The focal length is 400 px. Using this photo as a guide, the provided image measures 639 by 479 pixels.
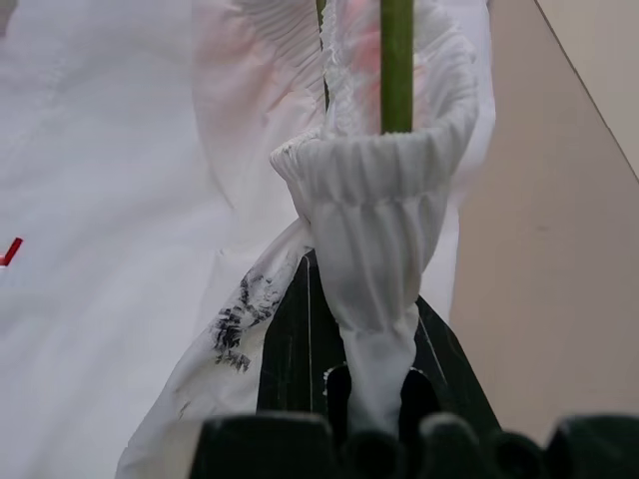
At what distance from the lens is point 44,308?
16.3 centimetres

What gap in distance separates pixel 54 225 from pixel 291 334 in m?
0.155

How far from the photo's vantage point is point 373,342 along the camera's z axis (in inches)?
2.40

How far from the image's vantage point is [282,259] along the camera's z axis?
90mm

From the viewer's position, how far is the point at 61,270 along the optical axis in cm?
16.8

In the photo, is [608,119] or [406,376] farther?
[608,119]

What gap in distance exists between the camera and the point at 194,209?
163 mm

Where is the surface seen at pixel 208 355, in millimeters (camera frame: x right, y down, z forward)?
(-23, 25, 84)

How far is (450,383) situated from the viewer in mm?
58

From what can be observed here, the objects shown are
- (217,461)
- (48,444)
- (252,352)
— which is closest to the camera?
(217,461)

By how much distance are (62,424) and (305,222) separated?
141 millimetres

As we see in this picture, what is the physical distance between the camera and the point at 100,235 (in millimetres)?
174

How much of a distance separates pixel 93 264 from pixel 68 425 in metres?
0.065

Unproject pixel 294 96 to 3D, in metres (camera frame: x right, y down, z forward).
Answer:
(-0.007, -0.050, 0.138)

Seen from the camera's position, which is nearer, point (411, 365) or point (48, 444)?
point (411, 365)

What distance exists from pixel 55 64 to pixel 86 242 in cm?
9.3

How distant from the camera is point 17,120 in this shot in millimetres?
182

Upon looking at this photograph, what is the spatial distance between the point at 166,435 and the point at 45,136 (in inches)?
6.36

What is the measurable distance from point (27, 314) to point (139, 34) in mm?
141

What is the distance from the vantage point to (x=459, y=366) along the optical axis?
6.2cm

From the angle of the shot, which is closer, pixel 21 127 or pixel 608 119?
pixel 21 127

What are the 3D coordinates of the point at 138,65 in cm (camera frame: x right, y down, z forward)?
(-8.7, -8.5, 19.3)

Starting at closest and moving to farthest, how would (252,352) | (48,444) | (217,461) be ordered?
(217,461), (252,352), (48,444)
